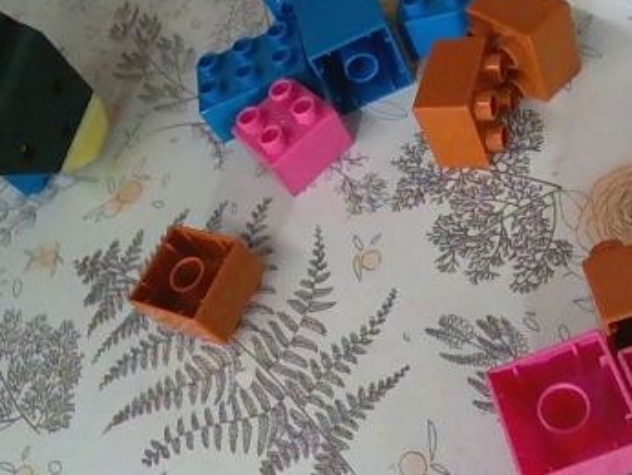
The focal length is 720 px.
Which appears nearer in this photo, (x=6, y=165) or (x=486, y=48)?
(x=486, y=48)

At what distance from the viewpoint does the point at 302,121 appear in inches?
10.42

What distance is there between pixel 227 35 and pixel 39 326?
0.158m

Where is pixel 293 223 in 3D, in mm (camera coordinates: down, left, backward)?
(-5, 8, -269)

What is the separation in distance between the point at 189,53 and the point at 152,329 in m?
0.149

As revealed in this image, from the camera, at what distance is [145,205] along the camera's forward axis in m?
0.310

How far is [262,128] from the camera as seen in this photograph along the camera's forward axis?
27.3 centimetres

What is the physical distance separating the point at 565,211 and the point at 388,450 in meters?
0.094

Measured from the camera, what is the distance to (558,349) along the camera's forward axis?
0.571 feet

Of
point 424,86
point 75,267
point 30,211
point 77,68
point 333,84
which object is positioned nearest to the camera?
point 424,86

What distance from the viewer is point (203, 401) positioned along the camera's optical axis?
0.243 meters

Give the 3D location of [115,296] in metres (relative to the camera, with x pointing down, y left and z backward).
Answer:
(0.023, 0.077, -0.288)

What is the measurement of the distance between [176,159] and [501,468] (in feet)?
0.639

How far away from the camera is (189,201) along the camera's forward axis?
0.982 ft

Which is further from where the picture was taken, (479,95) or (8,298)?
(8,298)

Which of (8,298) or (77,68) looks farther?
(77,68)

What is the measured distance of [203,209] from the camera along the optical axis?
0.293m

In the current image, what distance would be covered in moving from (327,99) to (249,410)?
4.92 inches

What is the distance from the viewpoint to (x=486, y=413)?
7.79 inches

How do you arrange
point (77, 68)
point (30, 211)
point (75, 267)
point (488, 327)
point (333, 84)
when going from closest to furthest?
point (488, 327), point (333, 84), point (75, 267), point (30, 211), point (77, 68)

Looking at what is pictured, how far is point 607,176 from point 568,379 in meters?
0.080

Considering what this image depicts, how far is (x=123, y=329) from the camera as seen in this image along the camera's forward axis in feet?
0.907

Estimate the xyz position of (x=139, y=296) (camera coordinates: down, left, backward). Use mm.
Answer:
(20, 59, -251)
